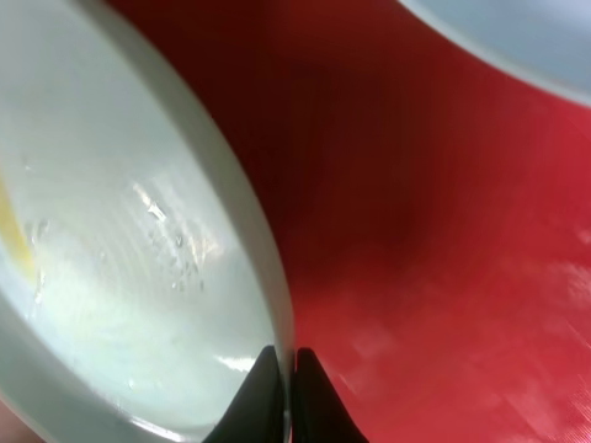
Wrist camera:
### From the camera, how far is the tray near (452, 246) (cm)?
9.4 centimeters, roughly.

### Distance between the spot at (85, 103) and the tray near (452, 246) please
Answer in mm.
Close to 104 millimeters.

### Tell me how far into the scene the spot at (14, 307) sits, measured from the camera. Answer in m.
It's 0.155 meters away.

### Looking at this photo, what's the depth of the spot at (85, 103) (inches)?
It's about 4.3 inches away.

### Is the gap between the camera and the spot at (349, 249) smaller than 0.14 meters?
Yep

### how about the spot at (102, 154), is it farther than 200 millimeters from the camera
Nope

